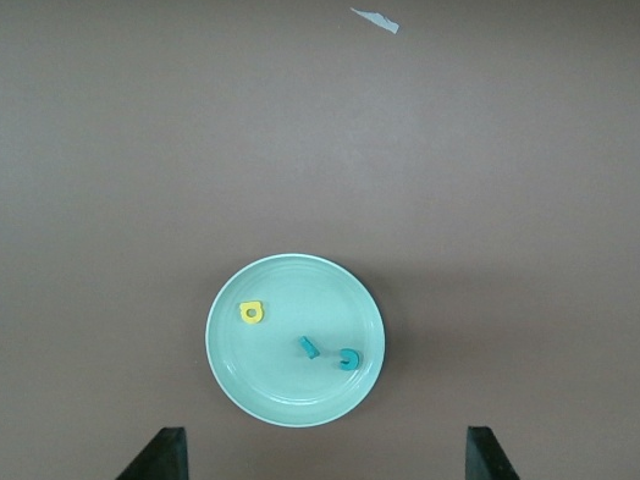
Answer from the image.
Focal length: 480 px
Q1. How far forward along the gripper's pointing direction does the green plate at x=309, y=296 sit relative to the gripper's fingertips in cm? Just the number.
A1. 36.8

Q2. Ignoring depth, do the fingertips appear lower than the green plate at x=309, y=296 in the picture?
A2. yes

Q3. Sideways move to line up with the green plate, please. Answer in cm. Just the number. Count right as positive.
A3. -4.4

